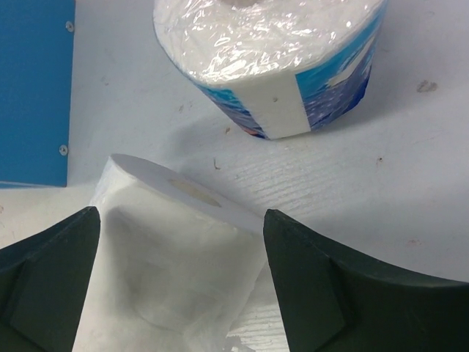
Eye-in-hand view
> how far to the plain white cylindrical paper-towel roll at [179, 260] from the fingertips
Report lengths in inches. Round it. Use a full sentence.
Measured from the fingertips, the plain white cylindrical paper-towel roll at [179, 260] is 1 inch away.
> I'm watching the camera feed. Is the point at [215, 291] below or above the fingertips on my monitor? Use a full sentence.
The point at [215, 291] appears below the fingertips in the picture.
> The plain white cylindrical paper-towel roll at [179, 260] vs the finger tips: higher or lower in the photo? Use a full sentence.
In the photo, the plain white cylindrical paper-towel roll at [179, 260] appears lower than the finger tips.
